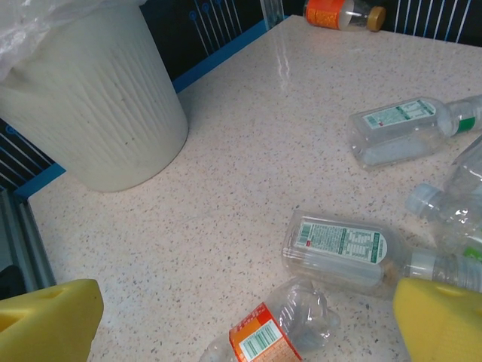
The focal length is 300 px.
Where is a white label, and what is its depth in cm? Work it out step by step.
Location: (416, 109)
Edges: (366, 121), (432, 106)
Size in the image = sqrt((432 - 366)^2 + (121 - 106)^2) = 68 px
True size: about 7.6 cm
Depth = focal length * true size / size in the image = 300 * 7.6 / 68 = 33.5 cm
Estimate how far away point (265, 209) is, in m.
0.379
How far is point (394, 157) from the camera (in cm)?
35.2
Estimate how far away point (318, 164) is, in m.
0.401
